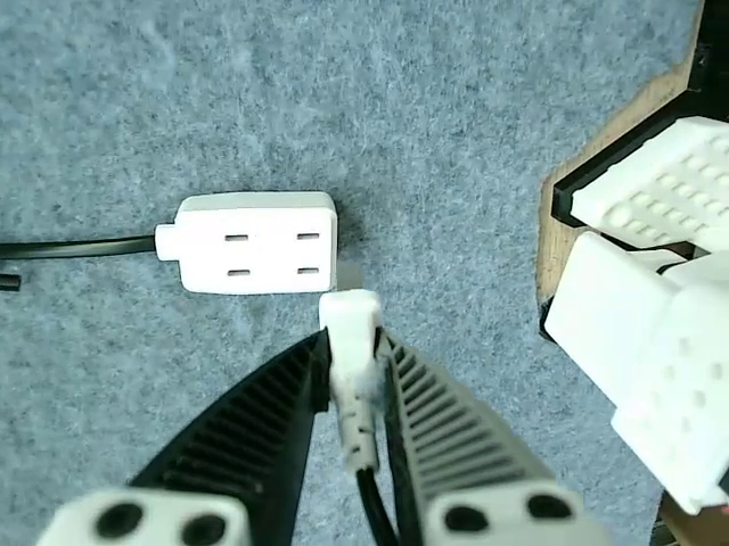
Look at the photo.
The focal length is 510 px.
Guess how far the white outlet block at [256, 242] is from the lens. Answer in cm. Round it.
Answer: 16 cm.
Depth estimate for the wooden board at [556, 225], please. Answer in cm. Round it.
Answer: 20 cm.
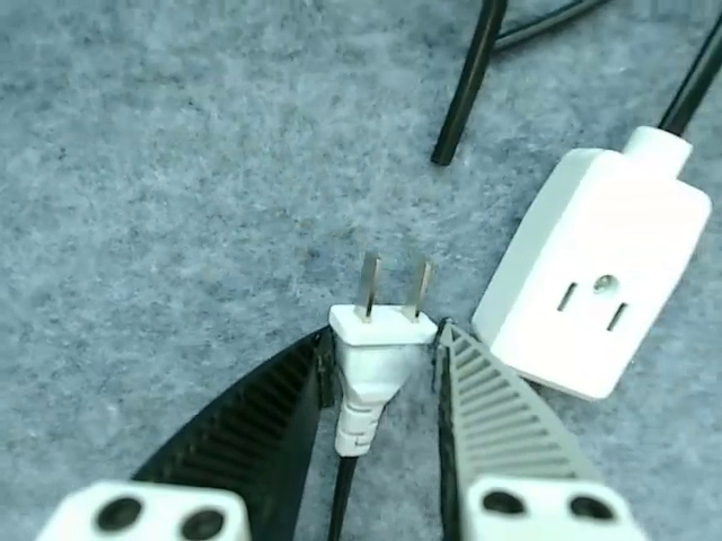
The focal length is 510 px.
Guess how far the white two-prong plug at [377, 358] is from the lens. Answer in cm. Round it.
Answer: 12 cm.
Depth estimate for the white outlet socket at [587, 277], please. Answer in cm. Round it.
Answer: 11 cm.
